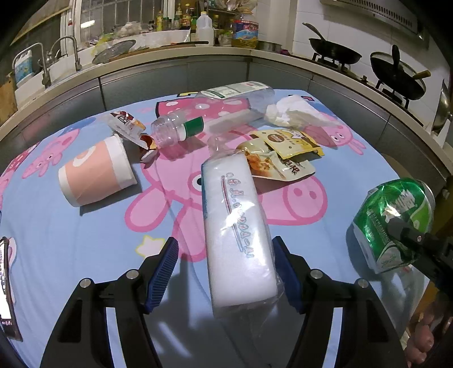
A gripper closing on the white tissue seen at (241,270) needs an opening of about 3.9 cm.
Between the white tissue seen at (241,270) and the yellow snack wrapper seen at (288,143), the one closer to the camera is the white tissue.
